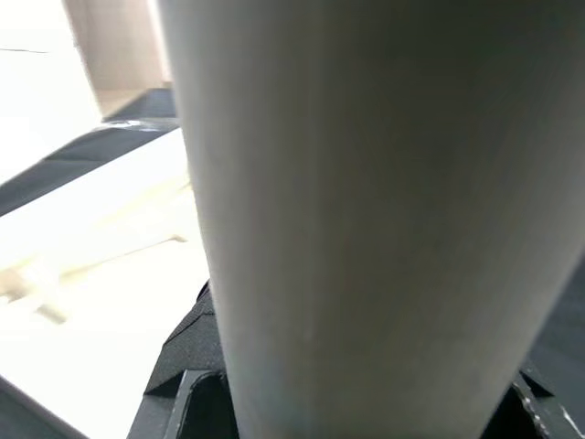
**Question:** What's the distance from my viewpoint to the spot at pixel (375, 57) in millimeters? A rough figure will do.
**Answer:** 38 mm

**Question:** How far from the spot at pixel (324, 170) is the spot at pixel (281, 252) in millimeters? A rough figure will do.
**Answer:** 13 mm

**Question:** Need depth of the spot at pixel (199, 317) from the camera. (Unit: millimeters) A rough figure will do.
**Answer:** 74 mm

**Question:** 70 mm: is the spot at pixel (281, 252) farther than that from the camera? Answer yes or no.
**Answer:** No

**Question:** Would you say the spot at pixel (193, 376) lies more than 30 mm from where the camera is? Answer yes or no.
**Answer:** Yes

